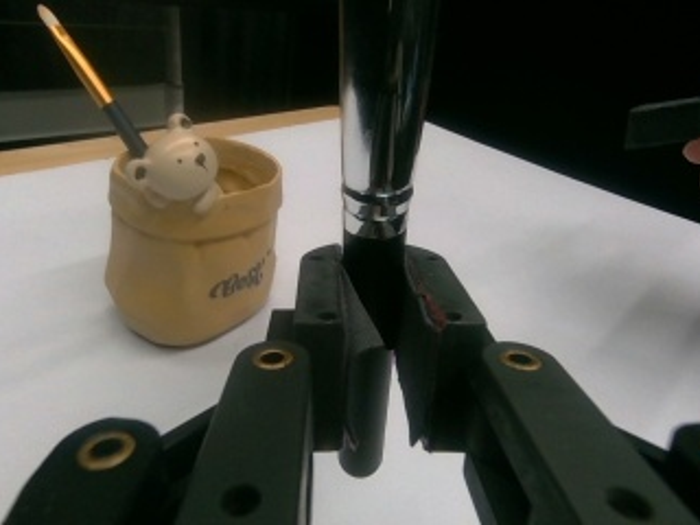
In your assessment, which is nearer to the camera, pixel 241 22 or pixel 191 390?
pixel 191 390

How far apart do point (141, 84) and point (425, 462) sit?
176.2 cm

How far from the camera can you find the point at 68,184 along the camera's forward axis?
33.5cm

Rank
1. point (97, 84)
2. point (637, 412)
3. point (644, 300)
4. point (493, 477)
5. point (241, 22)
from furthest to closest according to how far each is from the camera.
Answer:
point (241, 22) → point (644, 300) → point (637, 412) → point (97, 84) → point (493, 477)

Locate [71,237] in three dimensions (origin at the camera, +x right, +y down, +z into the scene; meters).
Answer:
(-0.172, -0.016, 0.282)

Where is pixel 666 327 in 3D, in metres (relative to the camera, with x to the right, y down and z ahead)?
(0.200, 0.041, 0.311)

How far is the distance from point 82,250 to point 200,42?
1.924 m

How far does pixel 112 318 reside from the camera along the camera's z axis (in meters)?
0.232

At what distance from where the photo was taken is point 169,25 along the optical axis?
1569 millimetres

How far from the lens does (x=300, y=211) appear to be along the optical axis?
0.361m

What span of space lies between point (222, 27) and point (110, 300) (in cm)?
207.5

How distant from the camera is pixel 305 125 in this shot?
1.748 feet

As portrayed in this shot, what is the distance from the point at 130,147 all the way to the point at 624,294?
324 mm

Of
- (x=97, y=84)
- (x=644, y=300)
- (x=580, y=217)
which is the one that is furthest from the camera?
(x=580, y=217)

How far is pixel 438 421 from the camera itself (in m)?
0.076

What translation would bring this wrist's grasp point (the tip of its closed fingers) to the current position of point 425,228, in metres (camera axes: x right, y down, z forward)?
(0.055, -0.034, 0.258)

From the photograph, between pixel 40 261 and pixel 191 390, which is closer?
pixel 191 390

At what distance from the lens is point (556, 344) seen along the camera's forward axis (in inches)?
10.91

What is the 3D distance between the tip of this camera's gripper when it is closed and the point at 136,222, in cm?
12.1

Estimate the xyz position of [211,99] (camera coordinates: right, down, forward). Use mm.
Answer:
(-618, -723, 2071)

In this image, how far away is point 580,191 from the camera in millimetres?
492

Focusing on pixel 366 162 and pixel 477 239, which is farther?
pixel 477 239

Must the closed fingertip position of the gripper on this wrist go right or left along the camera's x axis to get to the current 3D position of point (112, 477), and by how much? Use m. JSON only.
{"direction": "left", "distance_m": 0.029}

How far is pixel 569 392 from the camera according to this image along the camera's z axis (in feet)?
0.213

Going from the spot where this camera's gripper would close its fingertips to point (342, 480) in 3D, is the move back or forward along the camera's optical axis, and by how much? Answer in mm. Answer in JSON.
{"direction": "forward", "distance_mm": 68}

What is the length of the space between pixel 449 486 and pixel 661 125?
0.802ft

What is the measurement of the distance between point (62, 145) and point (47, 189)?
14.3 cm
